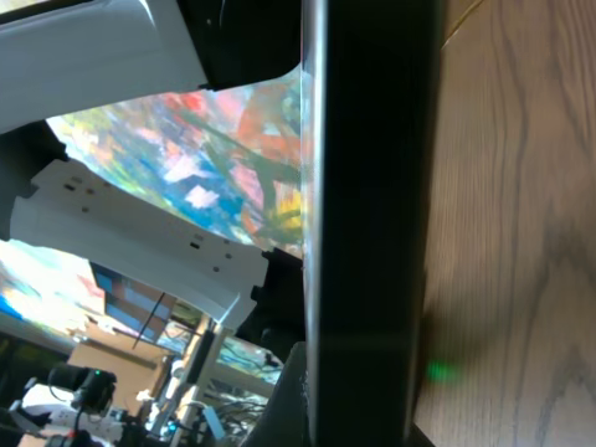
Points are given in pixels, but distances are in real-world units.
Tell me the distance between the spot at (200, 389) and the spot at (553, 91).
1.5 m
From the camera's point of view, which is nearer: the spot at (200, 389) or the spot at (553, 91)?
the spot at (553, 91)
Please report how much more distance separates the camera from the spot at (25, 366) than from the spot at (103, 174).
2.6 m
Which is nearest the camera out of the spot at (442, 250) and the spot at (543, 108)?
the spot at (543, 108)
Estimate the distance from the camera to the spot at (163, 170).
1.3 m
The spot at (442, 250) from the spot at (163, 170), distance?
1.0 m
